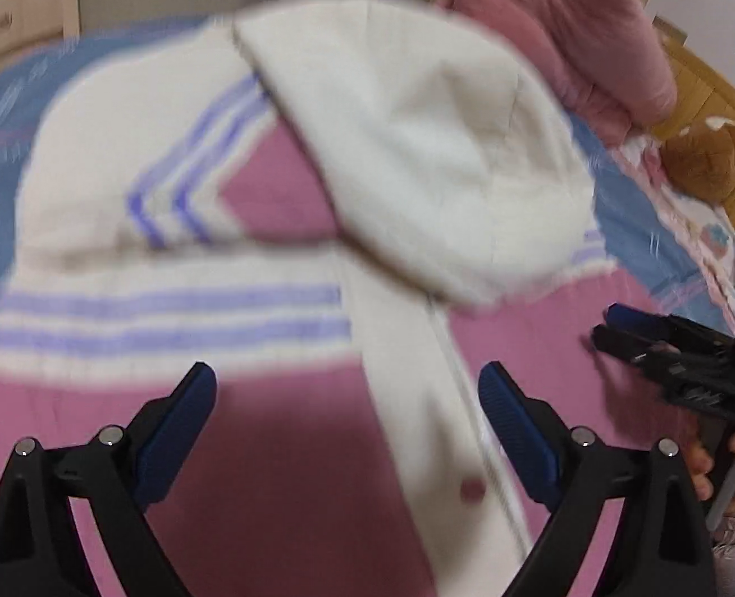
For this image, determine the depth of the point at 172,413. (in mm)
Approximately 77 mm.
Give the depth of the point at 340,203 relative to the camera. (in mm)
Close to 169 mm.
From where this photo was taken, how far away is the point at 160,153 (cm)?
Approximately 15 cm.
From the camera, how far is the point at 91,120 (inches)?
5 in, roughly.
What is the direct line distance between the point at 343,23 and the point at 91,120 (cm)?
Around 20 cm.
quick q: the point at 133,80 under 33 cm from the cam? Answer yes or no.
Yes.
